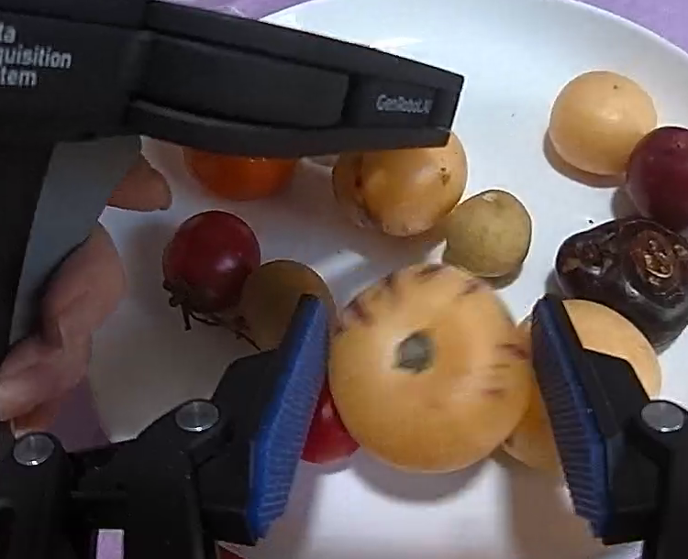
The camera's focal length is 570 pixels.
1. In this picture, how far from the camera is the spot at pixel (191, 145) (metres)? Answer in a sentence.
Its depth is about 0.085 meters.
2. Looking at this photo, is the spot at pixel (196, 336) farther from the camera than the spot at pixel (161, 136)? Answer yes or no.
Yes.
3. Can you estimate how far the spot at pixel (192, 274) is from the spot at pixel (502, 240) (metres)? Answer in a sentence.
They're about 0.094 meters apart.
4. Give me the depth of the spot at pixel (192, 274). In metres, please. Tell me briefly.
0.166 meters, roughly.
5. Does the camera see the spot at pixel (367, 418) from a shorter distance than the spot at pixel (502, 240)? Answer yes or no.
Yes.
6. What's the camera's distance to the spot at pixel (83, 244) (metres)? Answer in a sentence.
Its depth is about 0.112 meters.
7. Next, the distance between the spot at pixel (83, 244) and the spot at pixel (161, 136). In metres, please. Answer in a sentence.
I'd say 0.044 meters.
